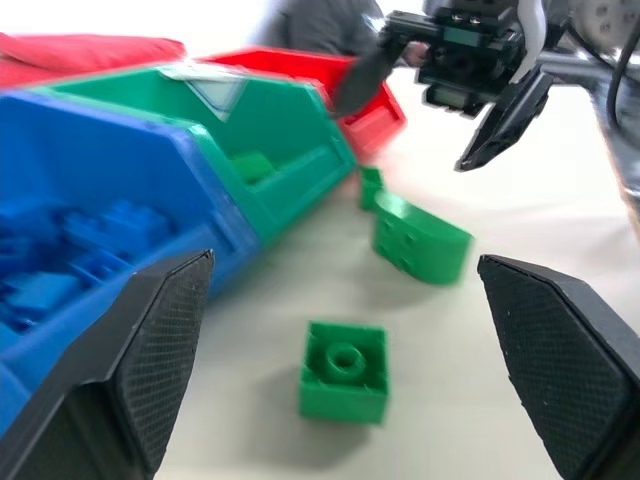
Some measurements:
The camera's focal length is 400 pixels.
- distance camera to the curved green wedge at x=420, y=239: 20.9 cm.
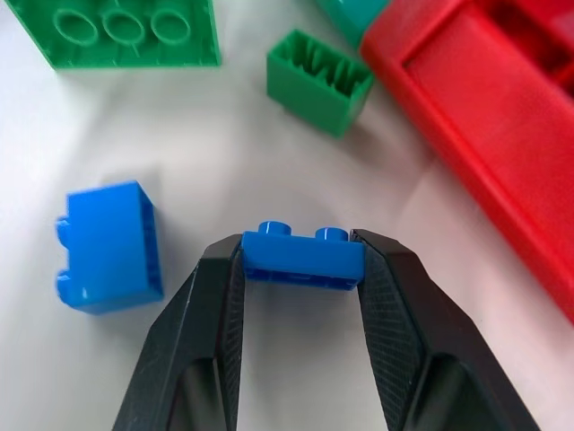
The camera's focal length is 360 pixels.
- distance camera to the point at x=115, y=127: 12.6 cm.
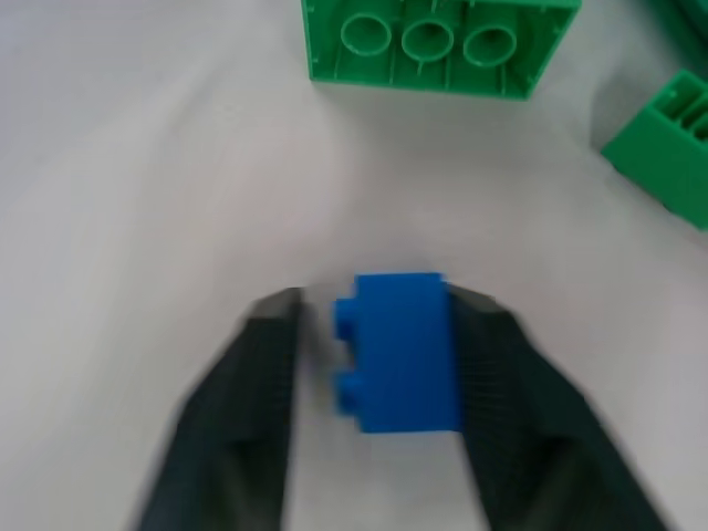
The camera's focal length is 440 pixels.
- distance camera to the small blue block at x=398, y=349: 8.6 cm.
